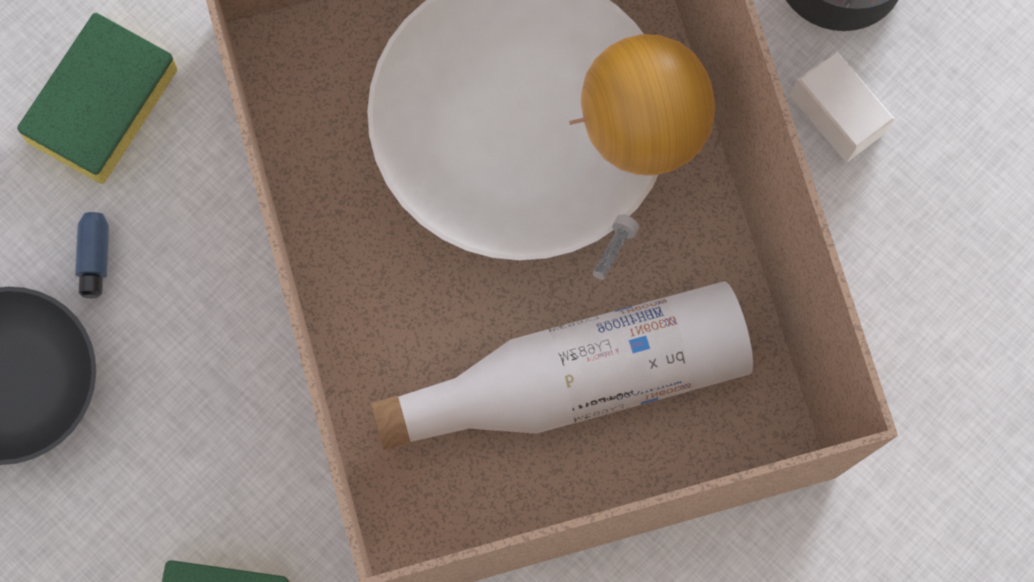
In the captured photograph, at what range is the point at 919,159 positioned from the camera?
1224 mm

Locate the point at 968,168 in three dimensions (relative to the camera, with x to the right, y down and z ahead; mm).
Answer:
(297, -80, 1224)

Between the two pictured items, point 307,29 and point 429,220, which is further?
point 307,29

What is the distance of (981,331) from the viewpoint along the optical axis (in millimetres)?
1198

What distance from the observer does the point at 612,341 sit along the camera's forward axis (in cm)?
112.5

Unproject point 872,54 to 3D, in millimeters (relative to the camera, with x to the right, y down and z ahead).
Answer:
(237, -158, 1240)

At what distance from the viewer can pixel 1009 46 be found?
1245 millimetres

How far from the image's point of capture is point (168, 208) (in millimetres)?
1200

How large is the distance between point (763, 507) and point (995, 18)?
14.50 inches

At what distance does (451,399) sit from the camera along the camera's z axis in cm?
112.8

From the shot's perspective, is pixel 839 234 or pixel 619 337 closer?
pixel 619 337

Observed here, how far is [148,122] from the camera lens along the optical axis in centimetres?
121.3

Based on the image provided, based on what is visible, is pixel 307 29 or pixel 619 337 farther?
pixel 307 29

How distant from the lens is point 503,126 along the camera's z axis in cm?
121.3

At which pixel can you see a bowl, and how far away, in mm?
[500,125], 1213 mm

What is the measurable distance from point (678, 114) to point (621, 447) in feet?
0.725

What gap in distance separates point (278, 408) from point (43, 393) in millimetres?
147

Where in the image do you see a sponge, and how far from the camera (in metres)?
(97, 97), 1.188 metres

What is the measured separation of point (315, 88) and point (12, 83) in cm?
19.7
